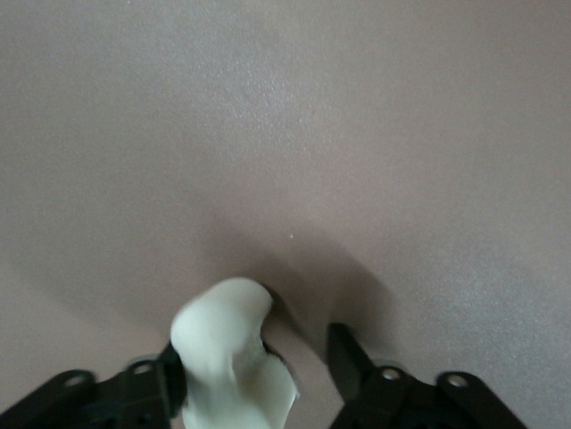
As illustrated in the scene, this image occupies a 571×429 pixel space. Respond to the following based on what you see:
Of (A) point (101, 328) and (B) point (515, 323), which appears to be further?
(A) point (101, 328)

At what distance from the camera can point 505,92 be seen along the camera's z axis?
0.131m

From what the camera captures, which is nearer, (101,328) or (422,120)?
(422,120)

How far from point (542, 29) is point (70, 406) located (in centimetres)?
20.0

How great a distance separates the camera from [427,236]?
140mm

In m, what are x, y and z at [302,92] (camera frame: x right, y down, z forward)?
(0.006, -0.051, 0.140)

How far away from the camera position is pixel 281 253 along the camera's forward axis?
14.7 centimetres

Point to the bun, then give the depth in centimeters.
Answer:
[223,335], 11.8 centimeters

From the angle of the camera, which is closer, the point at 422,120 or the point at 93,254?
the point at 422,120

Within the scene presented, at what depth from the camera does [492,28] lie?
0.426 ft

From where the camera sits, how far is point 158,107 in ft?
0.481

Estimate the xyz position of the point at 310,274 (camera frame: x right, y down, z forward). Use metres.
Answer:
(0.010, 0.024, 0.146)

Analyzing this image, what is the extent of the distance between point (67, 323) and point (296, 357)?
0.108m

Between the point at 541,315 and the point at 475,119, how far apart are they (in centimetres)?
8.2

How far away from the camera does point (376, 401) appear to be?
0.098 m

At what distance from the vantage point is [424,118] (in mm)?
136

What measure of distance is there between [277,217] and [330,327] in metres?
0.053

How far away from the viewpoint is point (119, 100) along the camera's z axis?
0.148 meters
